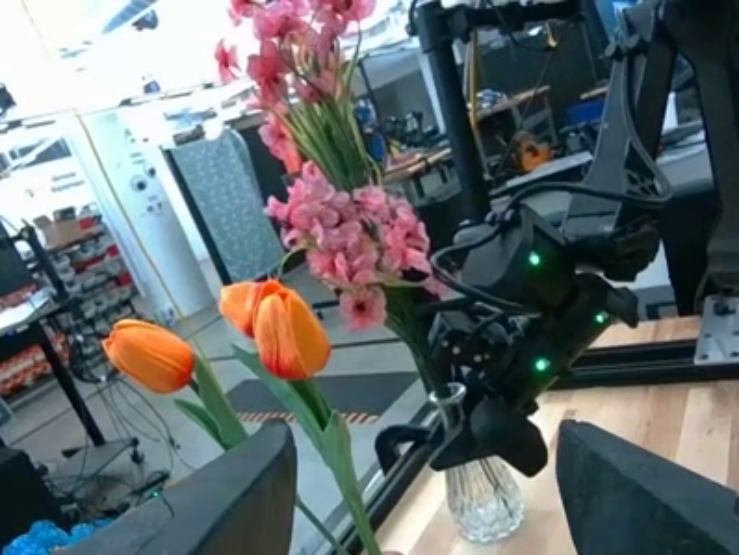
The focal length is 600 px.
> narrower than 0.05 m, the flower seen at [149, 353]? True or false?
true
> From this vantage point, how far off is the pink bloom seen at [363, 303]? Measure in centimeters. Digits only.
43.0
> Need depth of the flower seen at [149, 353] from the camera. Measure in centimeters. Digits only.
29.9
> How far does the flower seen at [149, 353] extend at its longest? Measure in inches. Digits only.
1.8
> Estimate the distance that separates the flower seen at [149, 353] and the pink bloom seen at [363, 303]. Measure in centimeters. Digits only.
17.0
